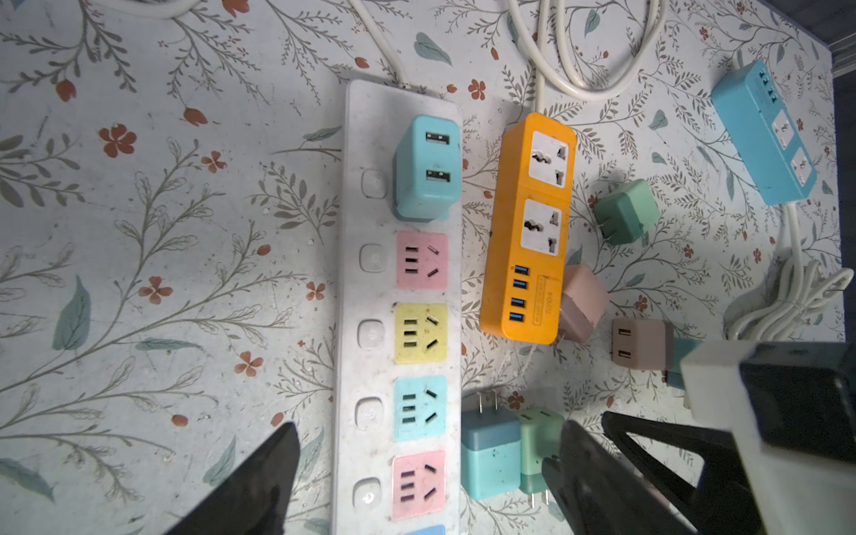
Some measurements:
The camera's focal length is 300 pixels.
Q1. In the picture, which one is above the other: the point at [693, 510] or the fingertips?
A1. the fingertips

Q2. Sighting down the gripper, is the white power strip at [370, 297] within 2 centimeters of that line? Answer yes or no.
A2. no

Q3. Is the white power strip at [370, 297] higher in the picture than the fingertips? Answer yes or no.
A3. yes

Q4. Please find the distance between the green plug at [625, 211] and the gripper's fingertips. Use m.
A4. 0.254 meters

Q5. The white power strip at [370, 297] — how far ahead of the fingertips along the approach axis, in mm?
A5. 88 millimeters

